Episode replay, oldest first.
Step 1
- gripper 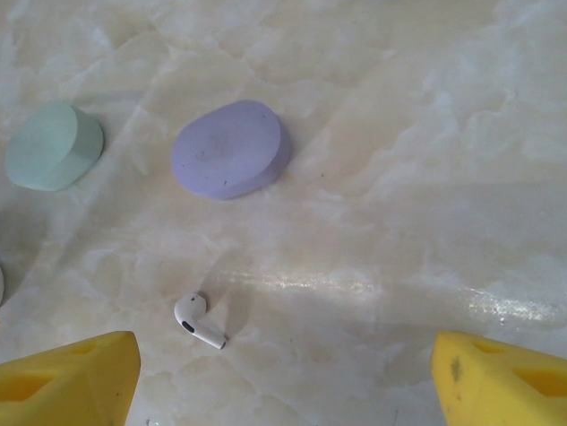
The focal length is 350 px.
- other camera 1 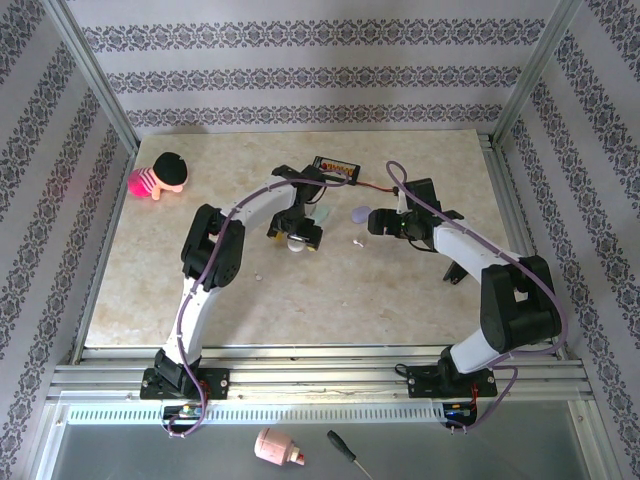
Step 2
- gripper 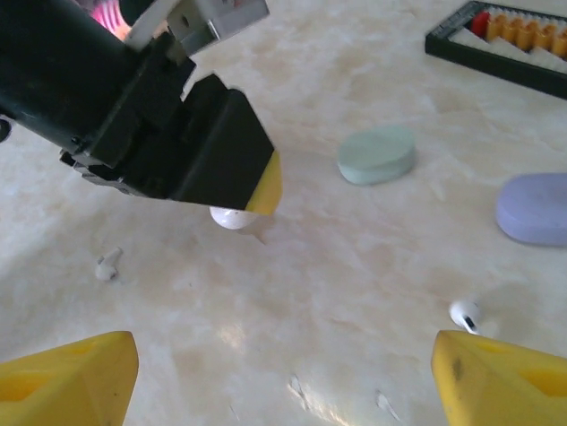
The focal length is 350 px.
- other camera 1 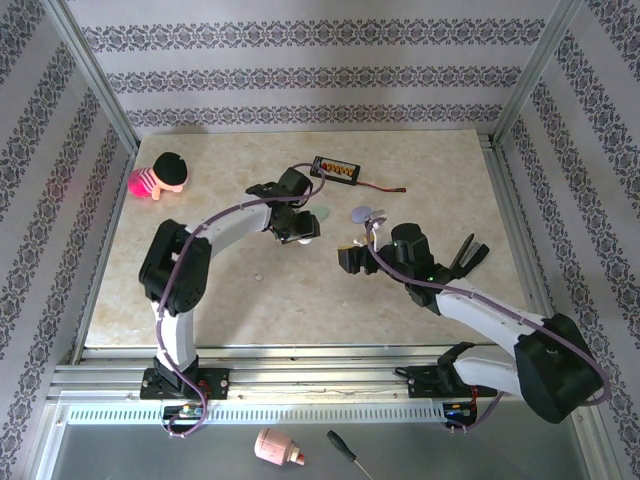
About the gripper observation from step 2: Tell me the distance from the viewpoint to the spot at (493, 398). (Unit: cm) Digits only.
6.9
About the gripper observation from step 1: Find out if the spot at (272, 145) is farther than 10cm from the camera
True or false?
true
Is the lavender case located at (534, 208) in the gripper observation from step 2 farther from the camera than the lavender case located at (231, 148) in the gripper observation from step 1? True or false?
true
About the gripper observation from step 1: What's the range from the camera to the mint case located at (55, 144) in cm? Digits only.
20.0
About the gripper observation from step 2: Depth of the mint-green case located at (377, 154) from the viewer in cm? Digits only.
26.3
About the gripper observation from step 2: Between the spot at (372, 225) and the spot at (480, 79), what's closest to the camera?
spot at (372, 225)
